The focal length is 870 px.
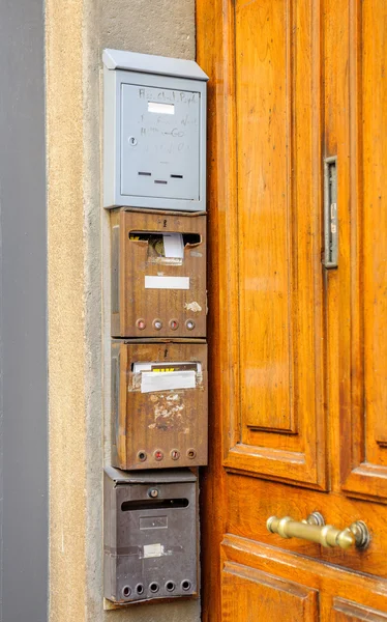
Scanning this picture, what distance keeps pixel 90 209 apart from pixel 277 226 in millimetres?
497

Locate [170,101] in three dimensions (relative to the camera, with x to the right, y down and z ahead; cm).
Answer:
(-6, -55, 227)

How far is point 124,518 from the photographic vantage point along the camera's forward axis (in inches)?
86.4

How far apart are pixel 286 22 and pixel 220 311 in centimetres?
73

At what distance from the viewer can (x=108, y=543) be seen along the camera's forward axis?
2215 mm

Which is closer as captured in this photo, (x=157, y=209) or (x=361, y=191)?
(x=361, y=191)

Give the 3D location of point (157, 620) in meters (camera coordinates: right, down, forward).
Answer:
(-0.09, 0.81, 2.28)

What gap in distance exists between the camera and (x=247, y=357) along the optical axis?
2193mm

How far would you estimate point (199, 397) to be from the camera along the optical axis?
228 centimetres

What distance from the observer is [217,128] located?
90.5 inches

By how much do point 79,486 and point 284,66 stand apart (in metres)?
1.19

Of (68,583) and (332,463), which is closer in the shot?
(332,463)

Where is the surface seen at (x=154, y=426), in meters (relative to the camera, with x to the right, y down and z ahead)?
(-0.10, 0.29, 2.23)

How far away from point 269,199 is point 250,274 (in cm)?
20

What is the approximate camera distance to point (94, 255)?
7.42ft

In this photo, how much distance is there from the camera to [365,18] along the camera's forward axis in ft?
6.00

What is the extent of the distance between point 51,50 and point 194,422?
1.17 m

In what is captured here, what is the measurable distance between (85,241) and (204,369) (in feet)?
1.50

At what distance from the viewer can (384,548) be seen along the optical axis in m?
1.77

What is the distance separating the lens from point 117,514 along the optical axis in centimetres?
218

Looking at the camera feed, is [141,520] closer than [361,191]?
No
